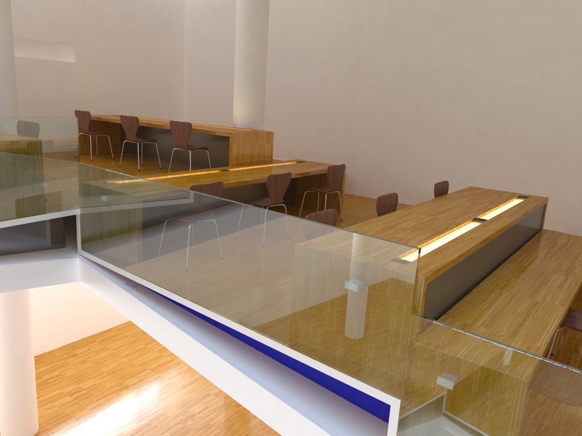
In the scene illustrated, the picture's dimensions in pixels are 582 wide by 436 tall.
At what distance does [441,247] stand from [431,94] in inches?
176

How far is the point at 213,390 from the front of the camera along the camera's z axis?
24.0ft

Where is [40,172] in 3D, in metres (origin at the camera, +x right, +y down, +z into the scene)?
(-1.99, -0.36, 4.00)

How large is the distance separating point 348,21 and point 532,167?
335 cm

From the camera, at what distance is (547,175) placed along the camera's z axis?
6.19m

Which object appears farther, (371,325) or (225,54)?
(225,54)

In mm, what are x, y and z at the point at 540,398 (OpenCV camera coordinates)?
(1001, 725, 2024)

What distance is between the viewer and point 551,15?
5.91m

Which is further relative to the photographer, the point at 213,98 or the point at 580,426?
the point at 213,98

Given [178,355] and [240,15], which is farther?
[240,15]

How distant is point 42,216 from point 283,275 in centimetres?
233

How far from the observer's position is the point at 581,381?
1.91 meters

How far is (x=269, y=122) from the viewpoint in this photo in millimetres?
8604

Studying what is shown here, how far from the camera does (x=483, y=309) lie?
2.89 meters

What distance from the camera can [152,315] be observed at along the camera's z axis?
12.2 ft

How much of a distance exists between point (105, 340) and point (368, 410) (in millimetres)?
7098

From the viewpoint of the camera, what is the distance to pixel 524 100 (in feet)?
20.4

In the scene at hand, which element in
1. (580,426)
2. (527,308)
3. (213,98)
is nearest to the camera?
(580,426)

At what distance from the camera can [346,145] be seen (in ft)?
25.5

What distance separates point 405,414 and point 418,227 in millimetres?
1342

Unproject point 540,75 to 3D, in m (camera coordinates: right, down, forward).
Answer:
(3.01, -1.72, 6.06)

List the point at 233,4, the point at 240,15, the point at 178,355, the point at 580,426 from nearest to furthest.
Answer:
1. the point at 580,426
2. the point at 178,355
3. the point at 240,15
4. the point at 233,4

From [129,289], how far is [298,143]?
4897mm
